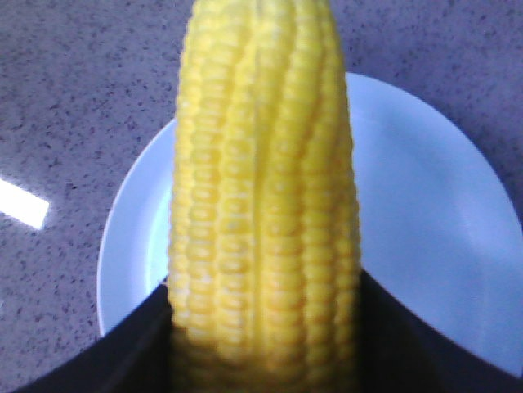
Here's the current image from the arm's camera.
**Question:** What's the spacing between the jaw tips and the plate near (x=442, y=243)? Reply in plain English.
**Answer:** Straight-line range from the fingertips to the plate near (x=442, y=243): 3.9 inches.

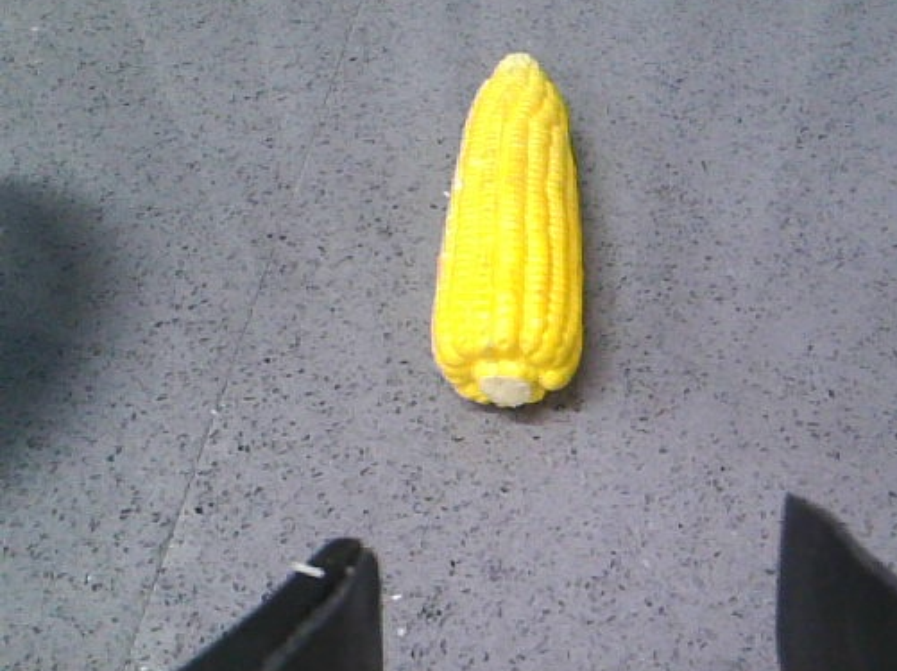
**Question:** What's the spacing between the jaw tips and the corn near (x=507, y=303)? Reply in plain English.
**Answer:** Straight-line range from the fingertips to the corn near (x=507, y=303): 6.8 inches.

